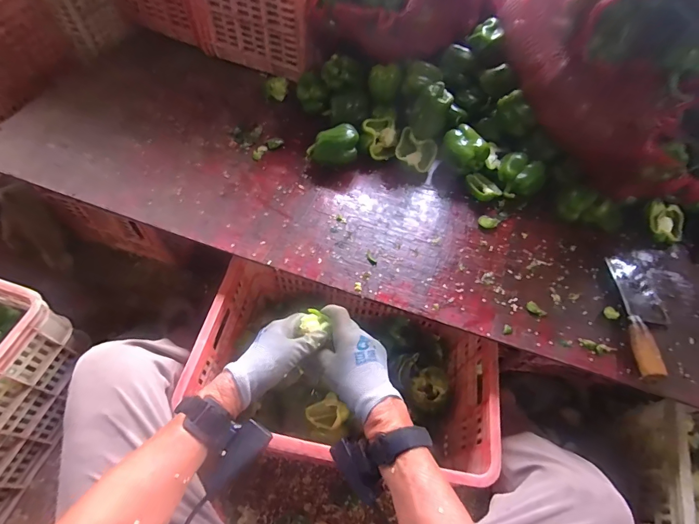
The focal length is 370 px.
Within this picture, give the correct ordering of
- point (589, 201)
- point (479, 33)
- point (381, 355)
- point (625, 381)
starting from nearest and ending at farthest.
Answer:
1. point (381, 355)
2. point (625, 381)
3. point (589, 201)
4. point (479, 33)

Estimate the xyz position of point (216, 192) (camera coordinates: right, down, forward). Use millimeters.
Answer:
(-254, -134, 710)

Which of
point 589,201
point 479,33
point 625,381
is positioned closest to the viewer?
point 625,381

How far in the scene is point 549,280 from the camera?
0.67 m

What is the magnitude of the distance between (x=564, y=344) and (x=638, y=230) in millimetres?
319

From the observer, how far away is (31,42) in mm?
962

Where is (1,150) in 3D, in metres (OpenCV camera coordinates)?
(-0.692, -0.222, 0.739)

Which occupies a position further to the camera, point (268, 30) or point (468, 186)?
point (268, 30)

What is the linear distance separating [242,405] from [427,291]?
0.36 meters

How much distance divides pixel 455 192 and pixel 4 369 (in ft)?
2.84

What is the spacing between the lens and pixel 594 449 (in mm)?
800

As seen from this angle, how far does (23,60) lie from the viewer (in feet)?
3.09

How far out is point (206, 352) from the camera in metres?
0.62

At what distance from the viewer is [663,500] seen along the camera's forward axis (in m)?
0.59

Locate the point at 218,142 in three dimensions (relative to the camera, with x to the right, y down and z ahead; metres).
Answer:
(-0.281, -0.256, 0.796)

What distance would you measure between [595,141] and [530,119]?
0.16 metres

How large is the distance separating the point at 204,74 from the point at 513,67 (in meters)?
0.74

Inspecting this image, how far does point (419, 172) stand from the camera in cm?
76.4

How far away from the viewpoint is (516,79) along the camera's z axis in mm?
814

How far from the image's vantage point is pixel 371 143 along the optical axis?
30.66 inches

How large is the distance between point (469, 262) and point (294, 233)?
1.064ft

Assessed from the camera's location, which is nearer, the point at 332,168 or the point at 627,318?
the point at 627,318

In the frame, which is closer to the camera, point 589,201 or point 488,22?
point 589,201
